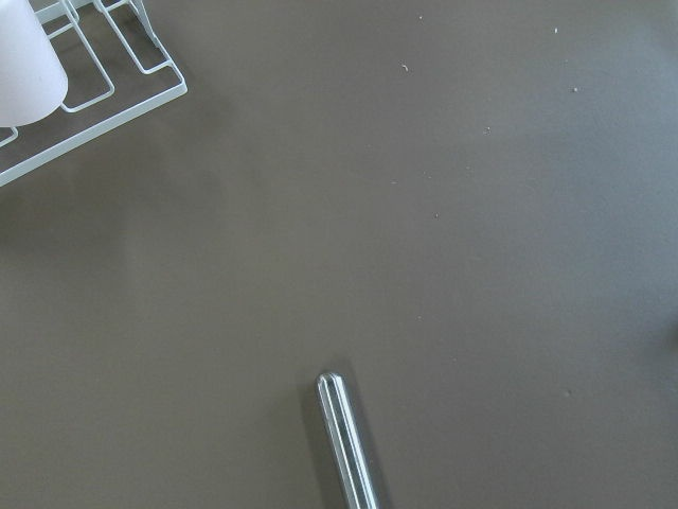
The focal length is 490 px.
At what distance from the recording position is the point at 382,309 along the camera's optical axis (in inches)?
16.46

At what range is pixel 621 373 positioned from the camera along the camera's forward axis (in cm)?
42.9

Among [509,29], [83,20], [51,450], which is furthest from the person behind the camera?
[509,29]

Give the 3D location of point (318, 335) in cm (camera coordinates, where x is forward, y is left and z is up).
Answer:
(40.6, 1.7, -6.4)

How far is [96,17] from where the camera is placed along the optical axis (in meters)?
0.455

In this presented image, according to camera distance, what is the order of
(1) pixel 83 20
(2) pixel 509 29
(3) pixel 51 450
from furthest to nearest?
(2) pixel 509 29 > (1) pixel 83 20 > (3) pixel 51 450

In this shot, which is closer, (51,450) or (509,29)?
(51,450)

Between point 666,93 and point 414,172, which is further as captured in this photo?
point 666,93

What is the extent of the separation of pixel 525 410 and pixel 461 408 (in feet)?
0.183

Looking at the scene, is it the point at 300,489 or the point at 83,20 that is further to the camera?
the point at 83,20

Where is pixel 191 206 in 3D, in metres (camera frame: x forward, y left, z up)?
(0.421, 0.127, 0.044)

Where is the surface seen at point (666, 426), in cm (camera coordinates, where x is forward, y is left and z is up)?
(42.2, -28.2, -14.6)

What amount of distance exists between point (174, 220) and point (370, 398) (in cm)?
22.0

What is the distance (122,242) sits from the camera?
40.6 cm

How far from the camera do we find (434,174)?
0.457 m

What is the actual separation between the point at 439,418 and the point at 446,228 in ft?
0.536

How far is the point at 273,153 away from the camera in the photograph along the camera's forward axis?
44.3 centimetres

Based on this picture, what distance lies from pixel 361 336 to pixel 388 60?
27.0 cm

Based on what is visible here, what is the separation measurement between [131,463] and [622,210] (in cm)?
48.1

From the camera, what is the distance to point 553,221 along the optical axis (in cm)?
45.9

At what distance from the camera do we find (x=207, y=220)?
420 millimetres

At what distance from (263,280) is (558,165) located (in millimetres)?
302

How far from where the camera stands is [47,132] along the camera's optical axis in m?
0.421
